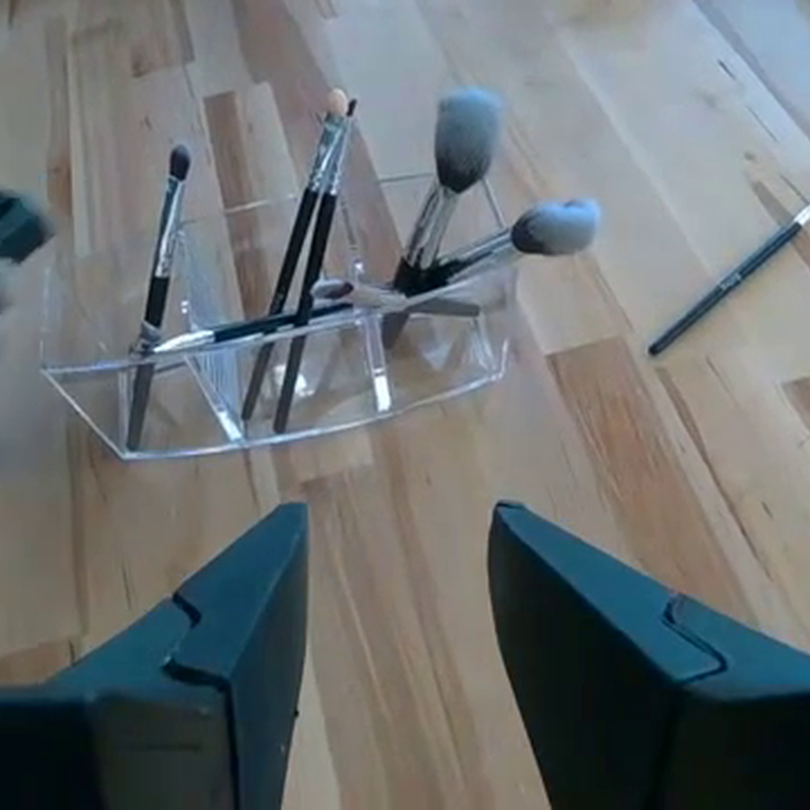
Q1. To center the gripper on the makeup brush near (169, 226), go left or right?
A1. left

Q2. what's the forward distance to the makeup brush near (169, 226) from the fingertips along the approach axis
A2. 20.3 centimetres

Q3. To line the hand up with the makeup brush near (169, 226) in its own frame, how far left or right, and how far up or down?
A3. left by 7.9 centimetres / up by 2.1 centimetres

